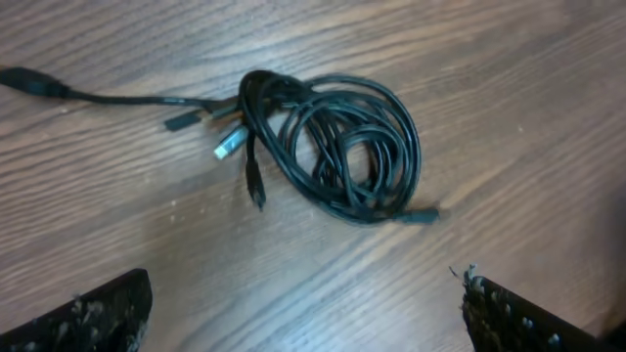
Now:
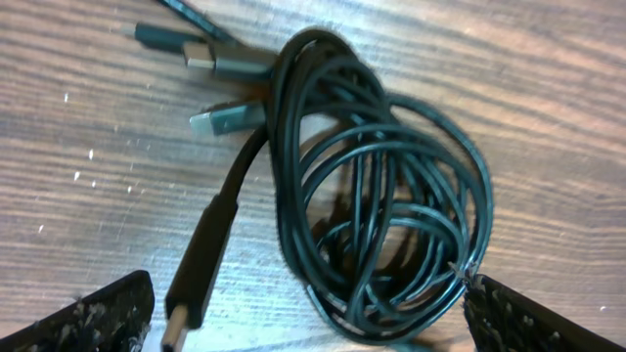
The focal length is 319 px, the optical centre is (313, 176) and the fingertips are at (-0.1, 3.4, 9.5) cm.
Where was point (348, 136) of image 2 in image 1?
[296, 114]
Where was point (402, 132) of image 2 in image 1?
[323, 96]
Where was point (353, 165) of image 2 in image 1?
[310, 130]
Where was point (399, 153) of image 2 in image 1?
[328, 108]
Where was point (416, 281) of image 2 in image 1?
[382, 171]
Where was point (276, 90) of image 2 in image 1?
[246, 111]
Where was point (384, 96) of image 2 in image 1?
[303, 84]
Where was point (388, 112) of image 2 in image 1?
[311, 91]
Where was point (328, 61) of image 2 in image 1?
[262, 84]
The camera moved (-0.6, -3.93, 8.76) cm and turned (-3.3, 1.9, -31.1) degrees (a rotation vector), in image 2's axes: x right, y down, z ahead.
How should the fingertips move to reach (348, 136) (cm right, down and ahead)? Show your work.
In image 1: (296, 114)
Lens distortion: small
Without the rotation = (296, 114) rotated by (3.3, -1.9, 31.1) degrees = (325, 93)
Parallax in y = 93 - 136 = -43 px
Pixels from centre = 93 - 176 = -83 px
Depth = (focal length · move down - pixels from centre · move ahead) / parallax = (319 · (-3.93) - (-83) · 8.76) / (-43) = (-1253.67 - (-727.08)) / (-43) = -526.59 / (-43) = 12.2 cm
Right of the camera = (x - centre x) · depth / focal length = (348 - 313) · 12.2 / 319 = 1.3 cm
Down from the camera = (y - centre y) · depth / focal length = (136 - 176) · 12.2 / 319 = -1.5 cm
Offset = (right, down, depth) - fingertips = (1.3, -1.5, 12.2) - (-0.1, 3.4, 9.5) = (1.4, -4.9, 2.7) cm
Is that point where the fingertips would close? no
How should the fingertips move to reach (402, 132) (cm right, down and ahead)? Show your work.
In image 1: (323, 96)
Lens distortion: small
Without the rotation = (323, 96) rotated by (3.3, -1.9, 31.1) degrees = (358, 91)
Parallax in x = 358 - 402 = -44 px
Pixels from centre = 358 - 313 = 45 px
Depth = (focal length · move right - pixels from centre · move ahead) / parallax = (319 · (-0.6) - 45 · 8.76) / (-44) = (-191.4 - 394.2) / (-44) = -585.6 / (-44) = 13.3 cm
Right of the camera = (x - centre x) · depth / focal length = (402 - 313) · 13.3 / 319 = 3.7 cm
Down from the camera = (y - centre y) · depth / focal length = (132 - 176) · 13.3 / 319 = -1.8 cm
Offset = (right, down, depth) - fingertips = (3.7, -1.8, 13.3) - (-0.1, 3.4, 9.5) = (3.8, -5.2, 3.8) cm
Is that point where the fingertips would close? no
